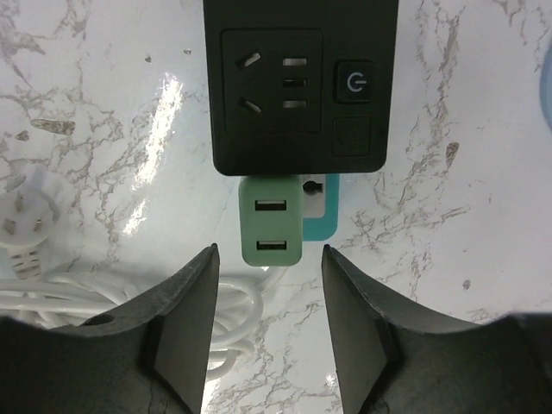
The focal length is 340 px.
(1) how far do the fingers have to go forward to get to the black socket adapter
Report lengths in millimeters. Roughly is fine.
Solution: Around 19 mm.
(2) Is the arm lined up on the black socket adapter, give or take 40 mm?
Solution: No.
